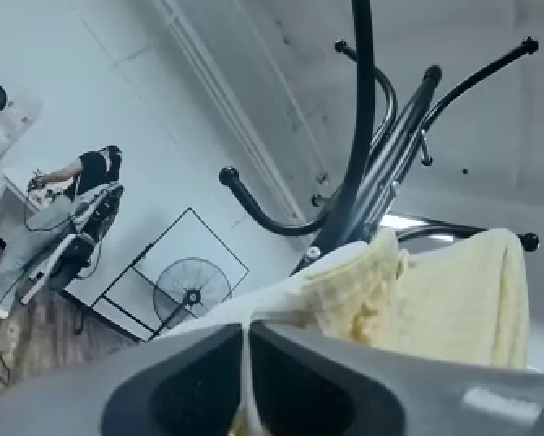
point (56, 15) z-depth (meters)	1.31
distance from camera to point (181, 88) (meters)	2.41
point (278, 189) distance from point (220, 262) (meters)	1.14
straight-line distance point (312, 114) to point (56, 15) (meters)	3.11
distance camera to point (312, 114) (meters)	3.07
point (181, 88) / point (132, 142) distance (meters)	0.83
